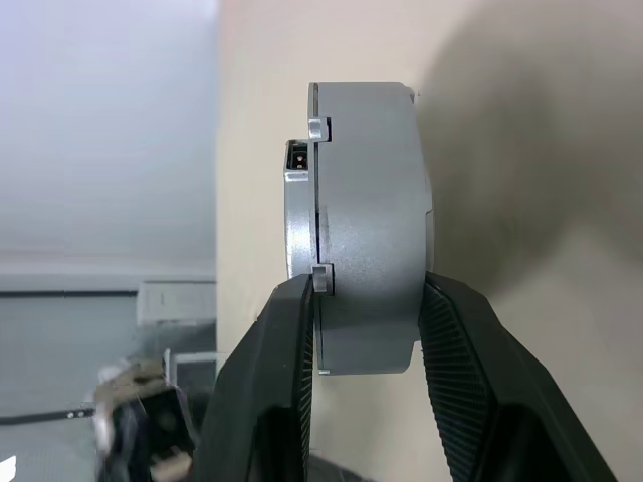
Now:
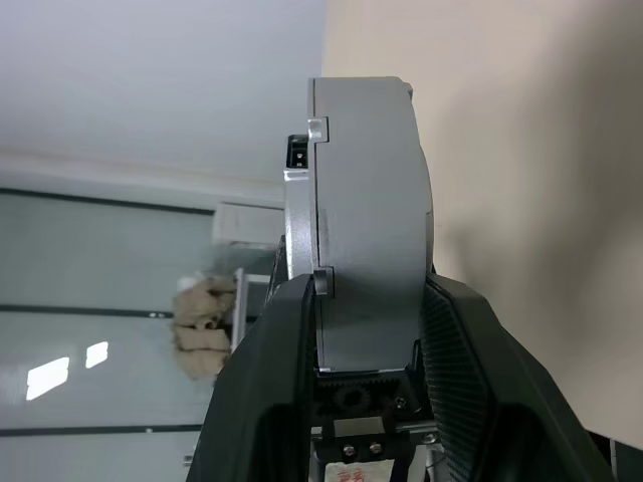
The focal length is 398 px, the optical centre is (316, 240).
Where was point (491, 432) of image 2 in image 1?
on the gripper
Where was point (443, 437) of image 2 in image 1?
on the gripper
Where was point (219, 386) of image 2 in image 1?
on the gripper
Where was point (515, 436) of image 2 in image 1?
on the gripper
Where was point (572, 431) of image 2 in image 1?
on the gripper
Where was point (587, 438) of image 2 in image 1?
on the gripper
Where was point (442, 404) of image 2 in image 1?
on the gripper
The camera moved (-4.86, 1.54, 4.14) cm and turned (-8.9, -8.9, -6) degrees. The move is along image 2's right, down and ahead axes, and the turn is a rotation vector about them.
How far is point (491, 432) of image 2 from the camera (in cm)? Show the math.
In image 1: it moves with the camera, so can't triangulate
Estimated depth ≈ 6.1 cm
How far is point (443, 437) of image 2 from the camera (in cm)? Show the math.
In image 1: it moves with the camera, so can't triangulate
Estimated depth ≈ 7.8 cm
